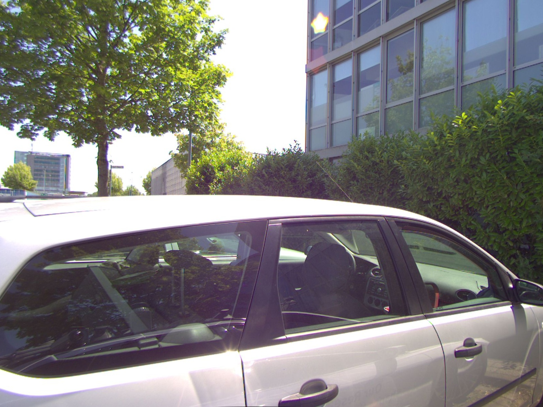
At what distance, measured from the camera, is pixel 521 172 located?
4519 mm

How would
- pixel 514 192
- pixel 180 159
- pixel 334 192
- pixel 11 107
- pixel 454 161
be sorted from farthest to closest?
pixel 180 159, pixel 11 107, pixel 334 192, pixel 454 161, pixel 514 192

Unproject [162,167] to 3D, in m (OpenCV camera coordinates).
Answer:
(-19.93, -6.39, 60.20)

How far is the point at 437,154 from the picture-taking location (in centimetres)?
538

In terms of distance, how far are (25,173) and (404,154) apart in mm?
86264

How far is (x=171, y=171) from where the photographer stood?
5271 centimetres

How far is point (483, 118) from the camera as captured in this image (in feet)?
16.0

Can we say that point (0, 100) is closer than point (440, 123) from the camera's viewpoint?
No

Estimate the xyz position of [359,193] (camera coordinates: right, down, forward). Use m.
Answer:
(1.89, -0.21, 7.30)

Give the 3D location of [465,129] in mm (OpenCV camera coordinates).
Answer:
(2856, -1050, 5042)

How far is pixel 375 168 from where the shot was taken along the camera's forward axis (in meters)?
7.22

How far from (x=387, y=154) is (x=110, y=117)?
796 centimetres

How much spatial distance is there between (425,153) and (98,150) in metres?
7.85

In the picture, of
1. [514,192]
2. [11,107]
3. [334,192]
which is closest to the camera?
[514,192]

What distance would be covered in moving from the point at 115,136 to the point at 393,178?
747cm

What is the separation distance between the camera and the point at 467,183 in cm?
497

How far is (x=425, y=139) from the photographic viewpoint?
19.0 feet

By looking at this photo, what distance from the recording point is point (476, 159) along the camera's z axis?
16.2ft

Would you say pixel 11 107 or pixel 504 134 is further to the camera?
pixel 11 107

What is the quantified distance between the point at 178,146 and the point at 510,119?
18.2 meters

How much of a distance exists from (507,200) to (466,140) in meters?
0.98

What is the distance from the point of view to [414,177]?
5.86m

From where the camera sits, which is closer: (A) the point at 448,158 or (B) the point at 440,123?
(A) the point at 448,158
